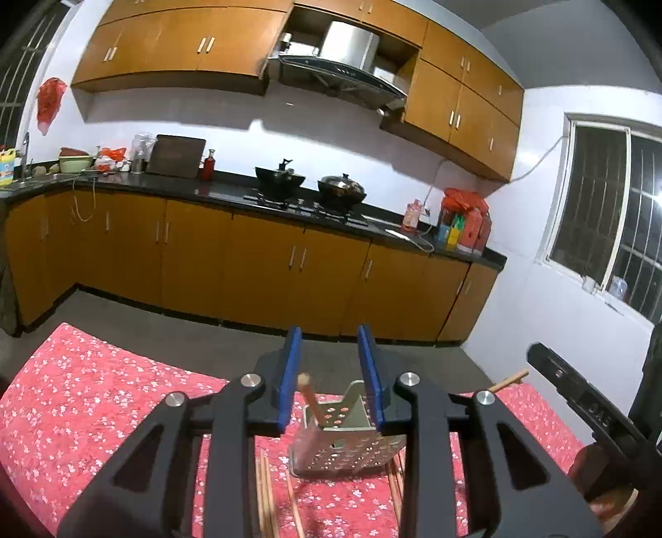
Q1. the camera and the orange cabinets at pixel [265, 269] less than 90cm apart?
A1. No.

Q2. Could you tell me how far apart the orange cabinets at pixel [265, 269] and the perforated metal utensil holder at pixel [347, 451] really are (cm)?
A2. About 117.6cm.

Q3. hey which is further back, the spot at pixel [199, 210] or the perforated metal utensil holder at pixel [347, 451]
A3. The spot at pixel [199, 210].

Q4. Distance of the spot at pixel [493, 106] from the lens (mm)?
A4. About 1378mm.

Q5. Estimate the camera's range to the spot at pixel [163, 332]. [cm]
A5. About 117.1cm.

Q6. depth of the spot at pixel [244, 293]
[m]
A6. About 1.354m.

